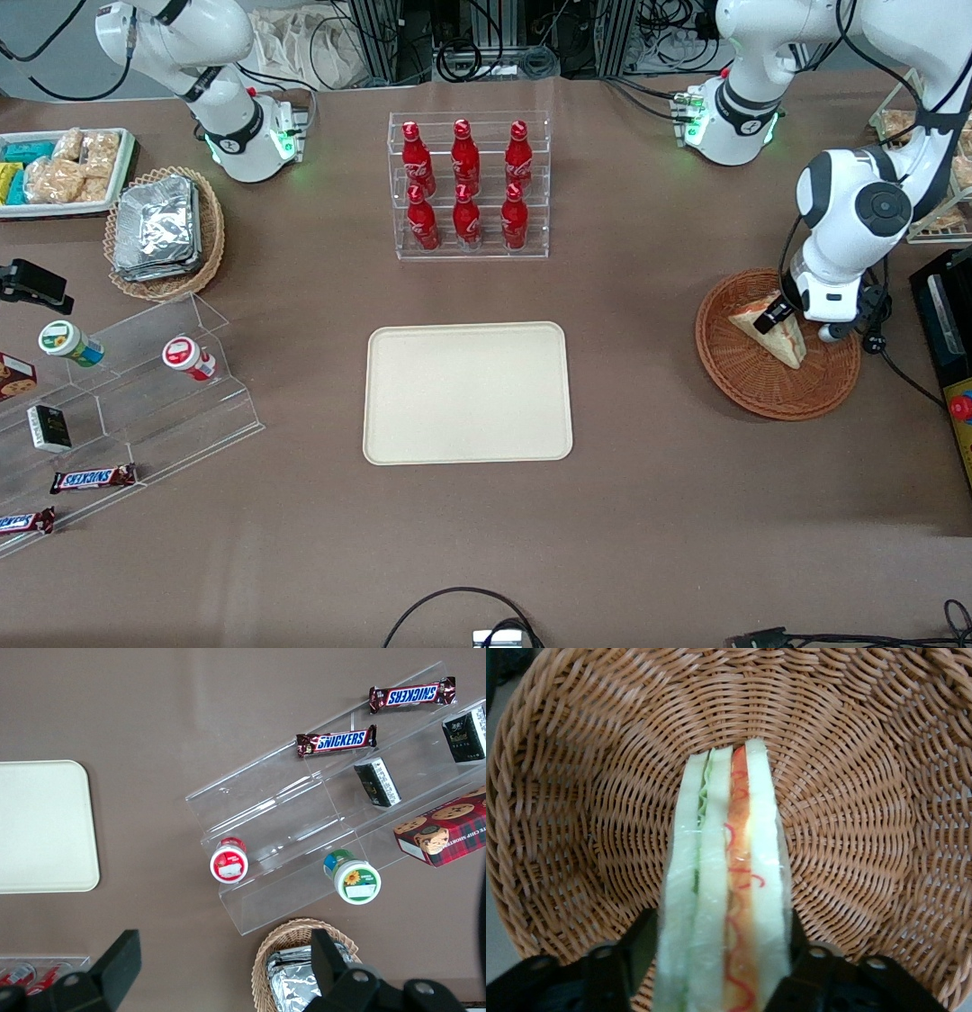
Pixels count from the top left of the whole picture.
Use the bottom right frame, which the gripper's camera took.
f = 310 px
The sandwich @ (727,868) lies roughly 4.0 centimeters from the fingertips.
